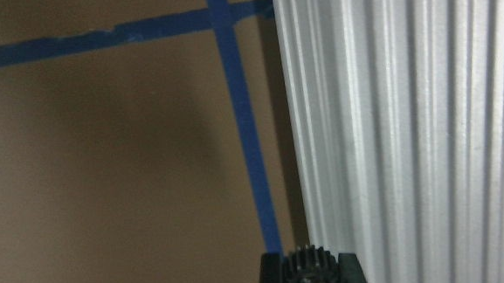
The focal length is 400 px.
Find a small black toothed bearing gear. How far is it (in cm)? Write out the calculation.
Location: (311, 272)
Edge pixels: (283, 278), (339, 276)
Size in pixels = √((339 − 283)² + (278 − 276)²) = 56 px
True size ≈ 2.0 cm
Distance from the camera = focal length × true size / size in pixels = 400 × 2.0 / 56 = 14.3 cm
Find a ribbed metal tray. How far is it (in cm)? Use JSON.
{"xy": [416, 28], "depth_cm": 19.5}
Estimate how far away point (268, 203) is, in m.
0.227
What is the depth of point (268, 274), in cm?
14.0
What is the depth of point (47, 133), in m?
0.210
